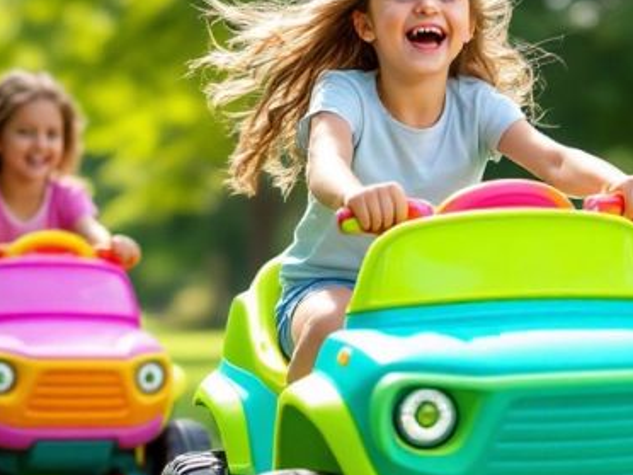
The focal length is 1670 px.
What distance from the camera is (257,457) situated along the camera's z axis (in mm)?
3742

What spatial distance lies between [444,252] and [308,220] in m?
0.75

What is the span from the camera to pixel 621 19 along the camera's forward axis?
94.3 feet

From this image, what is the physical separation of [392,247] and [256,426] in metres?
0.67

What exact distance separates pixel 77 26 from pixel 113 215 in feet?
41.5

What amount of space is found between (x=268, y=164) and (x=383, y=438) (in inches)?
68.4

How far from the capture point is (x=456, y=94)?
170 inches

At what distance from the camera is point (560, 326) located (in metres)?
3.22

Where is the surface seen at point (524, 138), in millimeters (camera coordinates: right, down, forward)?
(521, -247, 4151)

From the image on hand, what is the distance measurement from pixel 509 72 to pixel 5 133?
9.42 feet

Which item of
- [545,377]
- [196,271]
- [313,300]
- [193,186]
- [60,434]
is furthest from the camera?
[196,271]

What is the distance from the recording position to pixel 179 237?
47611 mm

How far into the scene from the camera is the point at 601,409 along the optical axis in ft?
9.80

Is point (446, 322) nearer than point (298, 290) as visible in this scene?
Yes

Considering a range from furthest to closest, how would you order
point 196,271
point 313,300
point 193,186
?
point 196,271
point 193,186
point 313,300

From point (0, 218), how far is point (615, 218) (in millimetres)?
3987

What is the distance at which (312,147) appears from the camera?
3989 millimetres

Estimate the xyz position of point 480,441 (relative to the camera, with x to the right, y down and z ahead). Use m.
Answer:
(0.29, 0.36, 2.96)

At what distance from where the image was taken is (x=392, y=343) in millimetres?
3145

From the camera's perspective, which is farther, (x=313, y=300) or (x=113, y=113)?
(x=113, y=113)

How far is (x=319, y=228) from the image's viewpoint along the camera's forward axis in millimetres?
4015

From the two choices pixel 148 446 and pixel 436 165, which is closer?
pixel 436 165

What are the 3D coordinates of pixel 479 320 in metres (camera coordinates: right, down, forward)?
(0.32, 0.16, 3.26)
